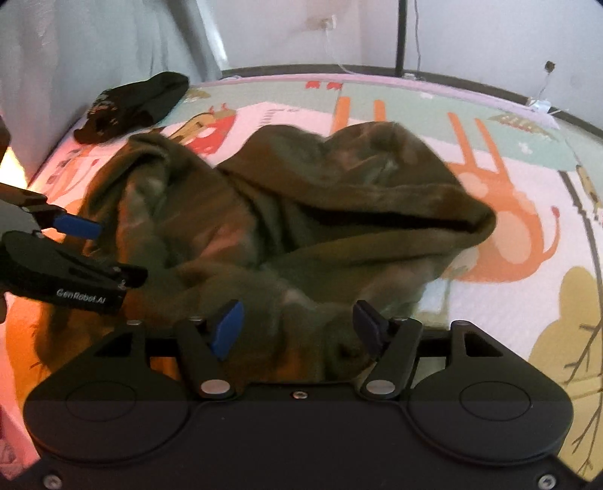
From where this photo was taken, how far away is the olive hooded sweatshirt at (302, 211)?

About 11.0 inches.

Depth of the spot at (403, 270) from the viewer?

9.3 inches.

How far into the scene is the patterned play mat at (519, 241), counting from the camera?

Somewhere near 11.0 inches.

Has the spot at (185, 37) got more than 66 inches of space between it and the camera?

No.

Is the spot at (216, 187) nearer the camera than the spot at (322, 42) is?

Yes.

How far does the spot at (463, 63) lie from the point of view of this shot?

The spot at (463, 63) sits about 41.8 inches away.

